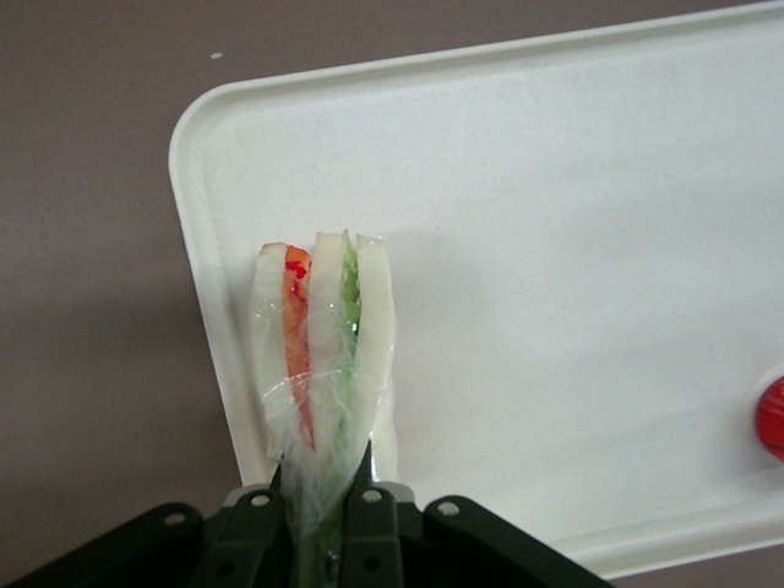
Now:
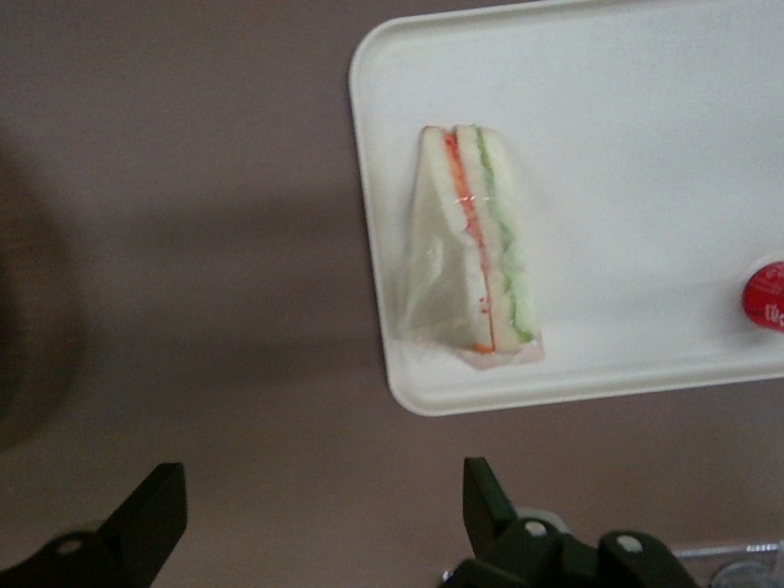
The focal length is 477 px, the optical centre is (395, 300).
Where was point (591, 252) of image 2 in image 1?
[540, 379]
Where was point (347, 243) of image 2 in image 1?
[193, 389]
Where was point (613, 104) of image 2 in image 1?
[542, 181]
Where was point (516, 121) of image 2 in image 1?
[414, 211]
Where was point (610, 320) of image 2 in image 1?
[580, 469]
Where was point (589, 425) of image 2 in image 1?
out of view
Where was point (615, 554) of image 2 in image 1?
on the gripper
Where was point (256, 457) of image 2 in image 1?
out of view
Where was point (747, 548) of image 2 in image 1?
out of view
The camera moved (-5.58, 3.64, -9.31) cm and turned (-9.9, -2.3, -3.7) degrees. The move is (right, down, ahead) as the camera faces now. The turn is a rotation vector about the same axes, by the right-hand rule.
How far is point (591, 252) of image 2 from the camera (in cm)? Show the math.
Same point in image 1: (540, 379)
Lens distortion: small
With the camera's turn undone = (540, 379) rotated by (9.9, 2.3, 3.7) degrees = (556, 306)
Shift in y = 306 - 252 = 54 px
Pixels from centre = 306 - 300 = 6 px
Depth = (focal length × move down - pixels from centre × move ahead) / shift = (477 × 3.64 - 6 × (-9.31)) / 54 = (1736.28 - (-55.86)) / 54 = 1792.14 / 54 = 33.2 cm
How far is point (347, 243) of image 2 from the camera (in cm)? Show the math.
Same point in image 1: (193, 389)
Lens distortion: small
With the camera's turn undone = (193, 389) rotated by (9.9, 2.3, 3.7) degrees = (215, 293)
Shift in x = 215 - 347 = -132 px
Pixels from centre = 215 - 395 = -180 px
Depth = (focal length × move right - pixels from centre × move ahead) / shift = (477 × (-5.58) - (-180) × (-9.31)) / (-132) = (-2661.66 - 1675.8) / (-132) = -4337.46 / (-132) = 32.9 cm
